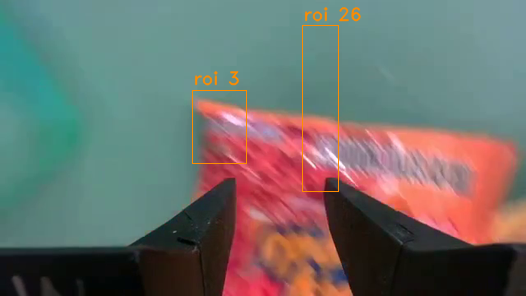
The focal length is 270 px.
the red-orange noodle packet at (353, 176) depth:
0.116 metres
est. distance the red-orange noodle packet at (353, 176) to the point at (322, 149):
0.018 metres
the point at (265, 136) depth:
0.125 metres
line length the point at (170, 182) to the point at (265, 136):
0.081 metres
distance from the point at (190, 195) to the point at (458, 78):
0.159 metres
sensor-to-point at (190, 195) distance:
0.170 metres
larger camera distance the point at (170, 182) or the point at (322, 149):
the point at (170, 182)
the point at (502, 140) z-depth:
0.129 metres
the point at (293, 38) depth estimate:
0.139 metres
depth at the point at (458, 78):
0.128 metres
